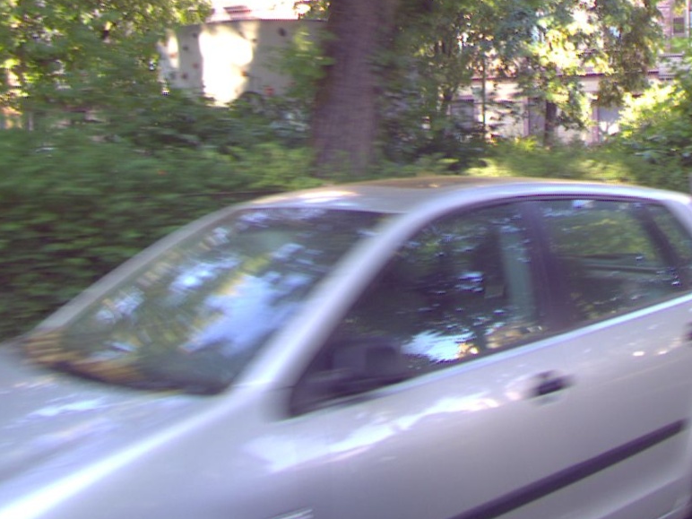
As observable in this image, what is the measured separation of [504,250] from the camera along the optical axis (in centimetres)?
453

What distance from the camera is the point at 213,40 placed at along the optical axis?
44.7 feet

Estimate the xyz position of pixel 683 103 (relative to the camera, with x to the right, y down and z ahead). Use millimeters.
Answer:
(4359, -1915, 11055)

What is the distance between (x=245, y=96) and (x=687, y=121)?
5.35 m

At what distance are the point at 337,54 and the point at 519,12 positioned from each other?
1313 cm

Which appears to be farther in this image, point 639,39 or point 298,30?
point 639,39

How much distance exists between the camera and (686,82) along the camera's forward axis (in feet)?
34.6

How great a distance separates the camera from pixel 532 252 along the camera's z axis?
183 inches

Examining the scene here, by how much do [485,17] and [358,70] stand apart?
14.0 meters

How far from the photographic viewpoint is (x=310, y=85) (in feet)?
23.5

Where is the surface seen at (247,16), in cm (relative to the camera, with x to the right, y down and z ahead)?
(-149, -355, 1339)

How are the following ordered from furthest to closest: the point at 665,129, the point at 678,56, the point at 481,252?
the point at 678,56 > the point at 665,129 > the point at 481,252

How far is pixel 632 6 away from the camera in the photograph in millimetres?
23341

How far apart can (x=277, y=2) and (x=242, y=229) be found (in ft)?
18.8

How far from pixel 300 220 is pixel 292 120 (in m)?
5.69

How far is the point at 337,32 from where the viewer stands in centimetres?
713

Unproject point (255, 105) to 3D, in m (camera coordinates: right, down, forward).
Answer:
(-0.89, -1.48, 8.81)

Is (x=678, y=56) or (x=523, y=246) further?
(x=678, y=56)

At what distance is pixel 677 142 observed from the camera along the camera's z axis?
10.1m

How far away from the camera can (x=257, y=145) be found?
6362 mm

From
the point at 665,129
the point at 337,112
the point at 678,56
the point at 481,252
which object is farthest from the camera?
the point at 678,56

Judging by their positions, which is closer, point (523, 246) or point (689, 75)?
point (523, 246)

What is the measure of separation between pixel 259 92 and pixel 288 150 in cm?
116
